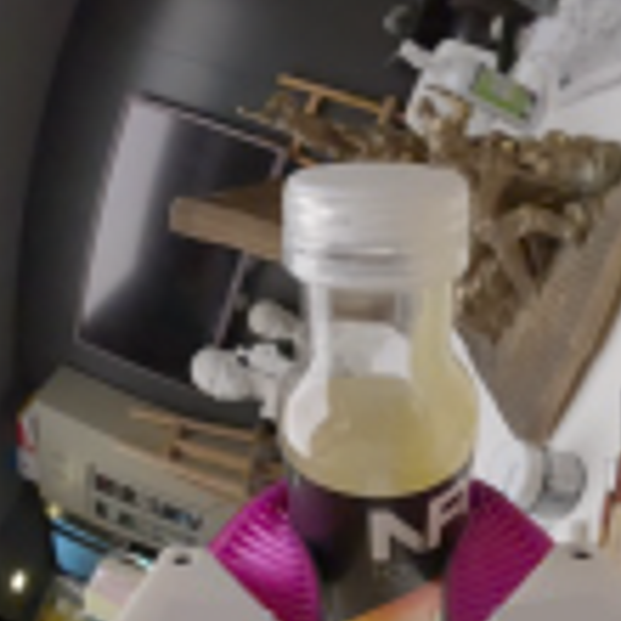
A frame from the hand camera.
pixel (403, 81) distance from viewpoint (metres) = 2.15
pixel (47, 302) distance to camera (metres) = 2.95
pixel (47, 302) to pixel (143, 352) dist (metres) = 0.81
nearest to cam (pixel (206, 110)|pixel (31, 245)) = pixel (206, 110)
